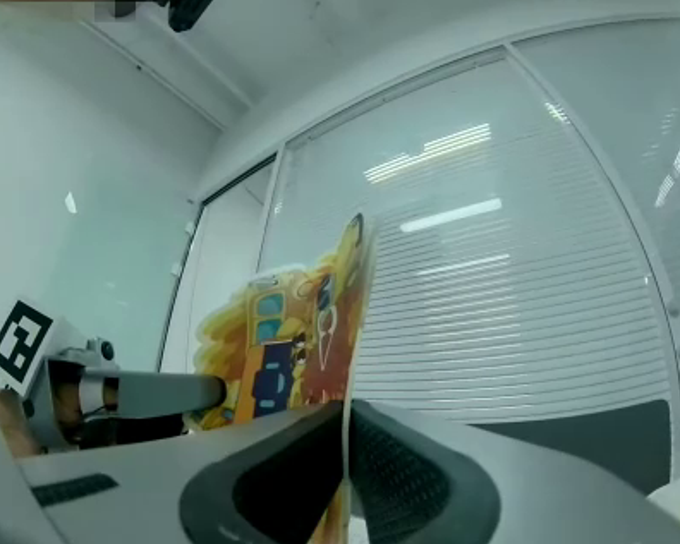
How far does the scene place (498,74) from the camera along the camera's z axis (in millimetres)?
823

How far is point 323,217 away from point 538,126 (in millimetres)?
836

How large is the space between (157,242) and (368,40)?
2118 mm

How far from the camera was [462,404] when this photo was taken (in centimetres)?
50.3

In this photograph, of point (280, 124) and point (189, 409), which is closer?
point (189, 409)

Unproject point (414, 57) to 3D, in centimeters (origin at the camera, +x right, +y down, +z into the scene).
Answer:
(39.0, -114.2, 111.5)

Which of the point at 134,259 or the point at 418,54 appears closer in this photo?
the point at 418,54

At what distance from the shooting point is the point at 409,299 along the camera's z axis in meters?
0.685

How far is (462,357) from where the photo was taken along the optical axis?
1.801ft

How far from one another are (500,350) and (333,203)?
0.784 m

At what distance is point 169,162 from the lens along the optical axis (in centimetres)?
181.1

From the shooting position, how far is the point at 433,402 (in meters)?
0.540

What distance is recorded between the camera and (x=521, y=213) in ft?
1.951

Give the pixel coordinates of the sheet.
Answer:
(291, 332)

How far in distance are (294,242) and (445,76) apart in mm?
1052

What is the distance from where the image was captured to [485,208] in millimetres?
661

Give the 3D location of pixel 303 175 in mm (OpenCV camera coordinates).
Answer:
(-185, -480, 1242)

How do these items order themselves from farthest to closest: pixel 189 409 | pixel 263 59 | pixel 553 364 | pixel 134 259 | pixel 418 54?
pixel 263 59, pixel 134 259, pixel 418 54, pixel 553 364, pixel 189 409
